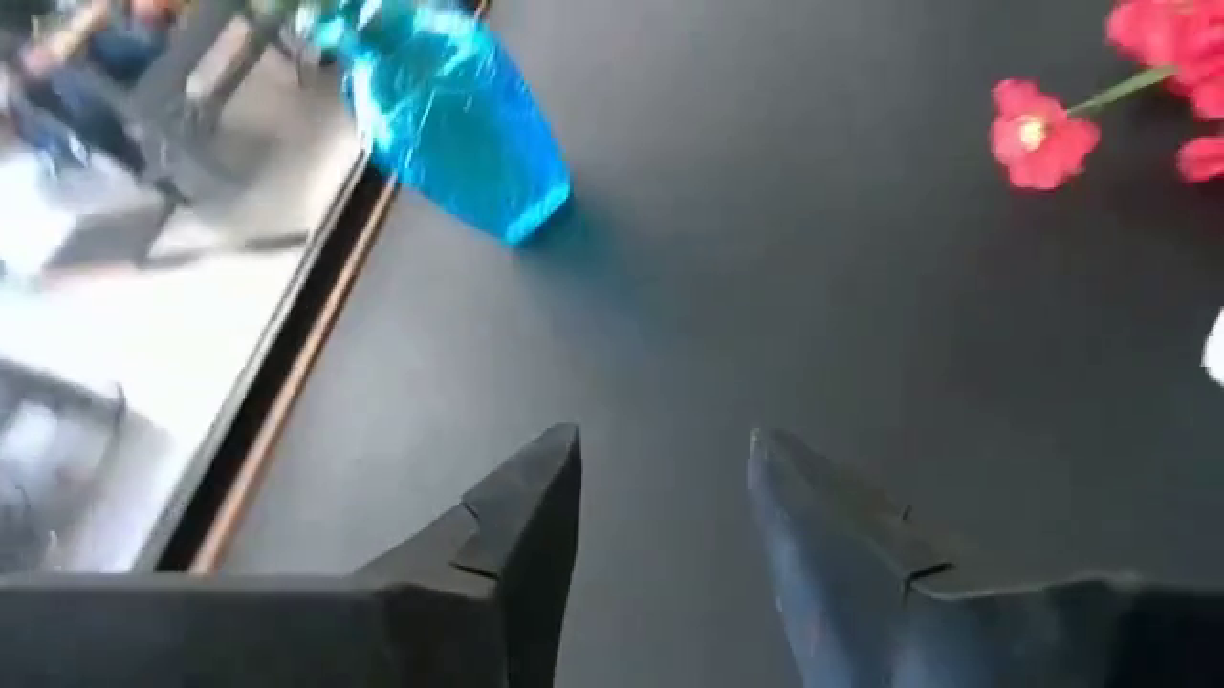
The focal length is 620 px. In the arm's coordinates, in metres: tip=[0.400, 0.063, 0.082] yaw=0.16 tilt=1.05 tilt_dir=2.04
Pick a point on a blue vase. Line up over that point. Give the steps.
Blue vase: pixel (459, 115)
Where the gripper would land: (808, 583)
Gap right in the image: about -0.091 m
Gap up in the image: about 0.182 m
Image right, in the arm's axes = (cos(yaw), sin(yaw)) = (cos(0.16), sin(0.16)) = (0.987, 0.159)
Image up, in the arm's axes = (-sin(yaw), cos(yaw)) = (-0.159, 0.987)
Move = gap right * image right + gap up * image up = -0.091 * (0.987, 0.159) + 0.182 * (-0.159, 0.987) = (-0.119, 0.165) m
Goal = tip + move = (0.400, 0.063) + (-0.119, 0.165) = (0.281, 0.228) m
Distance to move = sqrt((-0.119)^2 + 0.165^2) = 0.203 m
Lined up already (within 0.02 m)? 0.203 >= 0.02, so no
